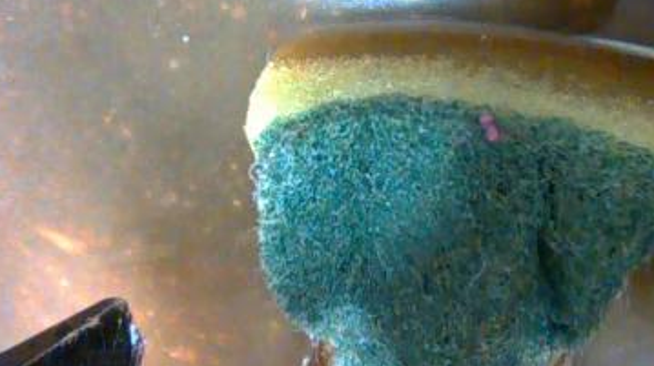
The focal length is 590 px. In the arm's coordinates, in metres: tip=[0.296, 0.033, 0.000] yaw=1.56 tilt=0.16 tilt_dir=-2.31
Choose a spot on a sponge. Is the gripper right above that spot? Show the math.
Sponge: at (476, 210)
Spot straight below the gripper: (416, 332)
Offset right in the image ≈ 0.010 m
Offset up in the image ≈ 0.027 m
Image right, in the arm's axes = (cos(yaw), sin(yaw)) = (cos(1.56), sin(1.56)) = (0.011, 1.000)
Image up, in the arm's axes = (-sin(yaw), cos(yaw)) = (-1.000, 0.011)
Move = offset right × image right + offset up × image up = 0.010 × (0.011, 1.000) + 0.027 × (-1.000, 0.011) = (-0.027, 0.010) m
New position = tip + move = (0.296, 0.033) + (-0.027, 0.010) = (0.269, 0.043) m
Length of the move = √((-0.027)² + 0.010²) = 0.029 m
Lined up (within 0.02 m)? 0.029 ≥ 0.02, so no
